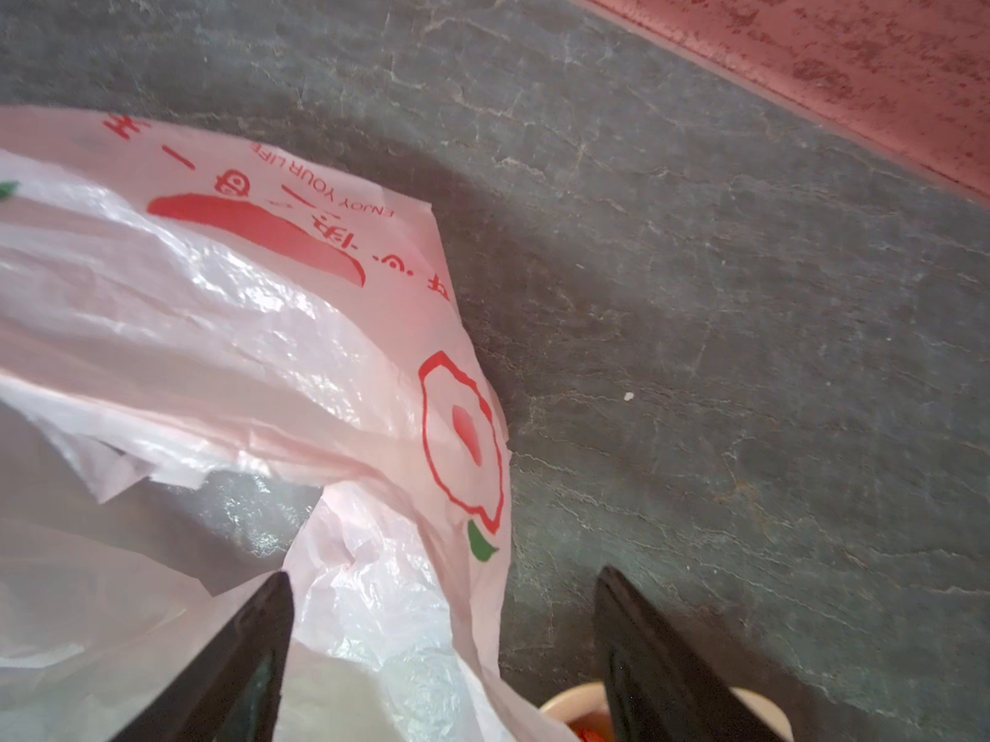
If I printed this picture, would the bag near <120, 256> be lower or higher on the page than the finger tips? Higher.
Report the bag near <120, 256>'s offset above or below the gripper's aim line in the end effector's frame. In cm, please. Up 6.4 cm.
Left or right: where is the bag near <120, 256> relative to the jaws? Left.
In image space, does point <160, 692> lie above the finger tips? No.
